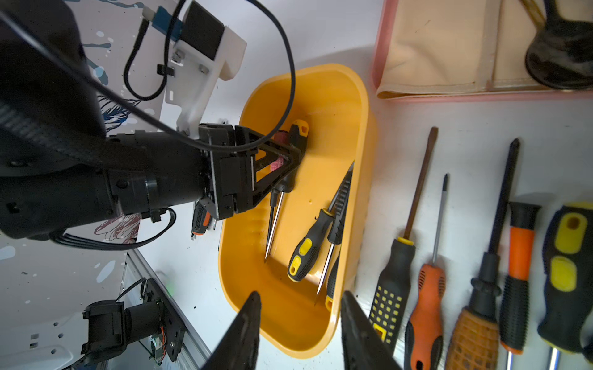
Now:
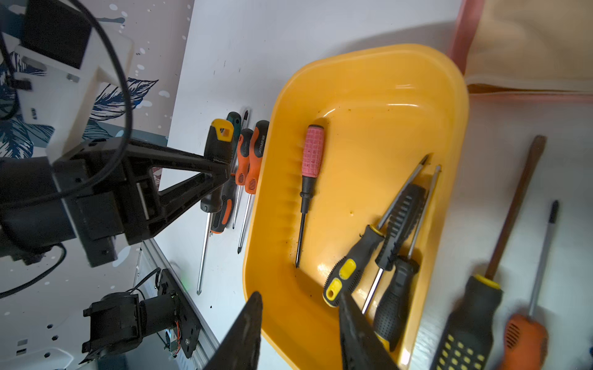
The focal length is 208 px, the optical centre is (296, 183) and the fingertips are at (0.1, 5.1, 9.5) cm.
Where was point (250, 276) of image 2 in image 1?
[225, 266]
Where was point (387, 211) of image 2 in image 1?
[335, 196]
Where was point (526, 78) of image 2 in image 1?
[419, 85]
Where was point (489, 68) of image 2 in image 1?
[395, 79]
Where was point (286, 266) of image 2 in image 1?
[259, 255]
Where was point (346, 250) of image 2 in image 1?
[305, 232]
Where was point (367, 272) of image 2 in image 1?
[323, 249]
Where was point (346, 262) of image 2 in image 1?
[304, 242]
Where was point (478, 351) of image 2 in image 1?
[397, 294]
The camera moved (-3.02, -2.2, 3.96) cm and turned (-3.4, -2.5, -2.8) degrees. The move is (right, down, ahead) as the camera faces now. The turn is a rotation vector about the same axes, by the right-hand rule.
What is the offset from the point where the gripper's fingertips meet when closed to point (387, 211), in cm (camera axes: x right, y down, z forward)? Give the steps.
In image 1: (335, 196)
Lens distortion: small
With the camera's turn undone = (335, 196) rotated by (3.4, 2.5, 2.8) degrees = (344, 186)
Disparity in x = 344 - 387 = -43 px
Pixels from centre = 344 - 296 = 48 px
Depth = (focal length · move right - pixels from centre · move ahead) / disparity = (208 · (-3.02) - 48 · 3.96) / (-43) = (-628.16 - 190.08) / (-43) = -818.24 / (-43) = 19.0 cm
Right of the camera ≈ 8.3 cm
Down from the camera ≈ 2.4 cm
From the fingertips = (right, down, depth) - fingertips = (8.3, 2.4, 19.0) - (0.1, 5.1, 9.5) = (8.2, -2.7, 9.5) cm
Between the fingers? no
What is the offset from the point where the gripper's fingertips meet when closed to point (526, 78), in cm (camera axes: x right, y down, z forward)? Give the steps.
In image 1: (419, 85)
Lens distortion: small
With the camera's turn undone = (419, 85) rotated by (3.4, 2.5, 2.8) degrees = (441, 73)
Disparity in x = 441 - 526 = -85 px
Pixels from centre = 441 - 296 = 145 px
Depth = (focal length · move right - pixels from centre · move ahead) / disparity = (208 · (-3.02) - 145 · 3.96) / (-85) = (-628.16 - 574.2) / (-85) = -1202.36 / (-85) = 14.1 cm
Right of the camera ≈ 15.7 cm
Down from the camera ≈ -6.7 cm
From the fingertips = (right, down, depth) - fingertips = (15.7, -6.7, 14.1) - (0.1, 5.1, 9.5) = (15.6, -11.8, 4.6) cm
Between the fingers? no
